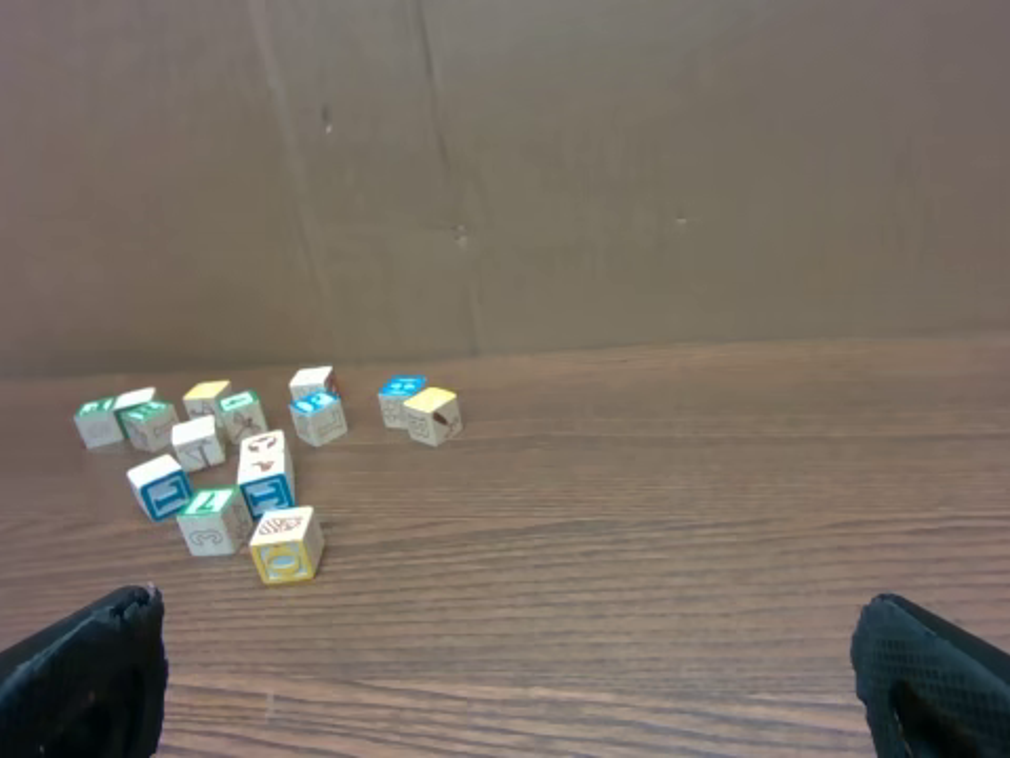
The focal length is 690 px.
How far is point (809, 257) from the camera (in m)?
0.57
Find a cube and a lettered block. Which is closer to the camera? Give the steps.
Cube: at (213, 519), depth ≈ 41.0 cm
Lettered block: at (316, 411), depth ≈ 52.2 cm
Comparison: 41.0 < 52.2
Closer to the camera: cube
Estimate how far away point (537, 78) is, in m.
0.54
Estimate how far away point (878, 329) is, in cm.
58.4
